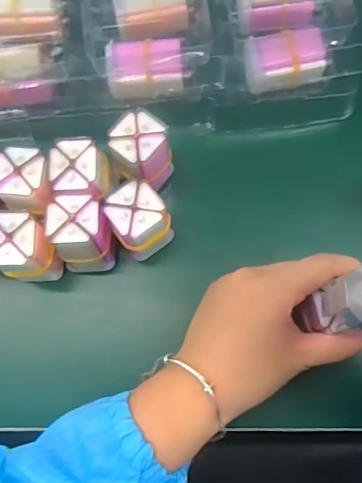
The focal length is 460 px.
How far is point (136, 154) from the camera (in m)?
0.299
